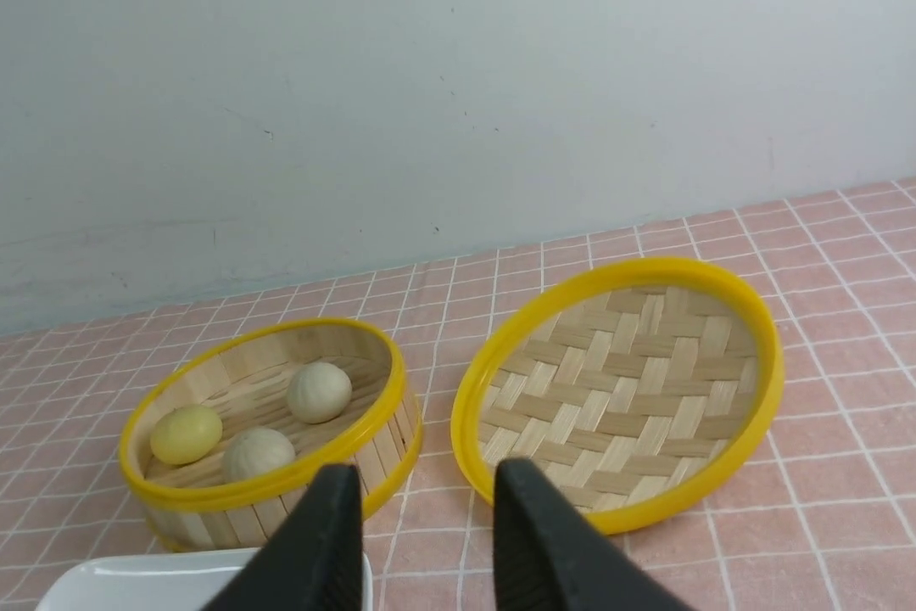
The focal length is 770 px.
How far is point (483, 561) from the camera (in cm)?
47.2
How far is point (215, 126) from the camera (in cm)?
83.7
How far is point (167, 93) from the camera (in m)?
0.824
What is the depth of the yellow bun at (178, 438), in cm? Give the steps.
Actual span ~ 5.5 cm
Opposite edges: (154, 453), (218, 416)
Apparent span = sqrt((218 - 154)**2 + (453 - 416)**2) = 74 px
Distance from the camera = focal length * actual span / apparent span = 770 * 5.5 / 74 = 57.2 cm
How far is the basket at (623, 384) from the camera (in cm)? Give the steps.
Actual span ~ 22.1 cm
Opposite edges: (464, 472), (774, 324)
Apparent span = sqrt((774 - 464)**2 + (472 - 324)**2) = 344 px
Distance from the camera = focal length * actual span / apparent span = 770 * 22.1 / 344 = 49.5 cm
